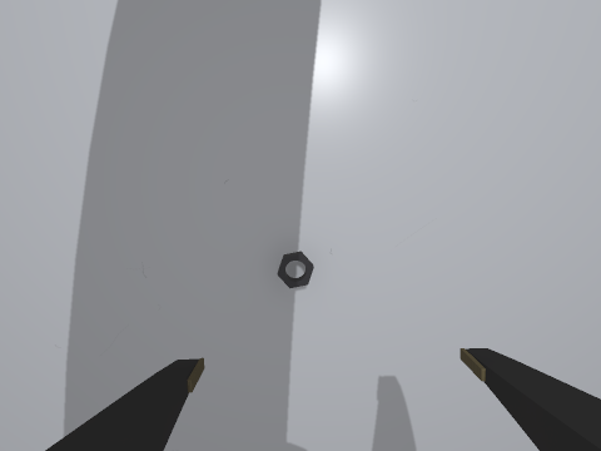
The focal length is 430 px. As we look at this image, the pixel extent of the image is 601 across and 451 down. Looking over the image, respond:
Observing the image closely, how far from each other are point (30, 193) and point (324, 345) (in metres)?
0.20

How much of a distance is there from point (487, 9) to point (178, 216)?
22.2 centimetres

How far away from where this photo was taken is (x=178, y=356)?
0.27 m

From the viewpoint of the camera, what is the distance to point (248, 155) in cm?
25.7

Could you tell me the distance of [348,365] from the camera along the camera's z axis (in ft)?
0.88

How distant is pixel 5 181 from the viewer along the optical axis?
10.01 inches

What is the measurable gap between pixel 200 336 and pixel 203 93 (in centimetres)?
14.7

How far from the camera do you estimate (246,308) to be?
10.42 inches

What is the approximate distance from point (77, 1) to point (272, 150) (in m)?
0.14

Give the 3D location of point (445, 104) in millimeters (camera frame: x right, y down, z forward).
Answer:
(87, -73, 257)

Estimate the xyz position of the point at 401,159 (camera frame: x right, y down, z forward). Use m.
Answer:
(0.061, -0.040, 0.259)

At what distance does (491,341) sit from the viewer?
0.888 feet

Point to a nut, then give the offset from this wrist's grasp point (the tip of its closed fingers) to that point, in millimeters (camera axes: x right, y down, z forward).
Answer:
(296, 281), offset (-14, -13, 106)

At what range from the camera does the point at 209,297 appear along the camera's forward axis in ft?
0.86

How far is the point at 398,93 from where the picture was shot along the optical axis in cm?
25.6
